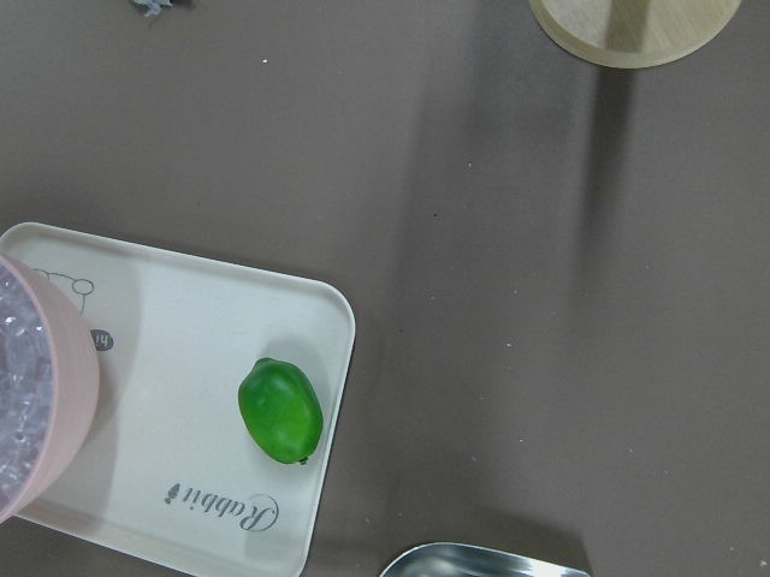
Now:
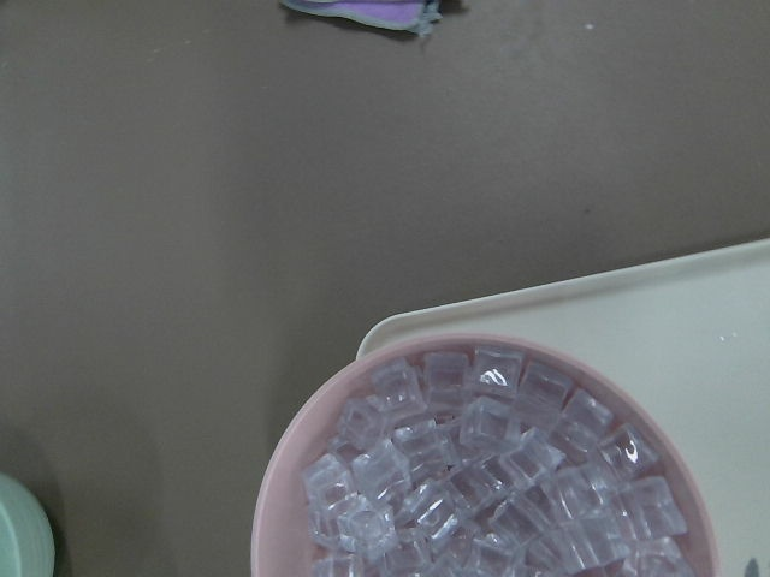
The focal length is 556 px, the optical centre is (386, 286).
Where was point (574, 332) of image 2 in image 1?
[150, 285]
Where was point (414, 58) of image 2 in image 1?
[142, 31]
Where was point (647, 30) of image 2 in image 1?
[302, 81]
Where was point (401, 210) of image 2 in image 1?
[82, 147]
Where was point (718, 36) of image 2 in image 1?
[345, 107]
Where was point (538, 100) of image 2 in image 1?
[207, 102]
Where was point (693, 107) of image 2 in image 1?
[302, 154]
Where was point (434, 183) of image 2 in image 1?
[112, 136]
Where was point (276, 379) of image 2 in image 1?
out of view
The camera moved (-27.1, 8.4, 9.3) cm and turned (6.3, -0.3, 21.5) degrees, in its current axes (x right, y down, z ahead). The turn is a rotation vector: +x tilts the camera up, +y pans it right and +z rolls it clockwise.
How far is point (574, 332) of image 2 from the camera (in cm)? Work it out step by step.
In image 1: (150, 285)
Lens distortion: small
Without the rotation = (150, 285) rotated by (-6.3, 0.3, -21.5) degrees = (178, 432)
Shift in x = 178 − 574 = -396 px
Pixels from centre = 178 − 386 = -208 px
Depth = (focal length × move right − pixels from centre × move ahead) ÷ shift = (556 × (-27.1) − (-208) × 9.3) ÷ (-396) = (-15067.6 − (-1934.4)) ÷ (-396) = -13133.2 ÷ (-396) = 33.2 cm
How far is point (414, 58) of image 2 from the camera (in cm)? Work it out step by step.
In image 1: (142, 31)
Lens distortion: small
Without the rotation = (142, 31) rotated by (-6.3, 0.3, -21.5) degrees = (91, 202)
Shift in x = 91 − 414 = -323 px
Pixels from centre = 91 − 386 = -295 px
Depth = (focal length × move right − pixels from centre × move ahead) ÷ shift = (556 × (-27.1) − (-295) × 9.3) ÷ (-323) = (-15067.6 − (-2743.5)) ÷ (-323) = -12324.1 ÷ (-323) = 38.2 cm
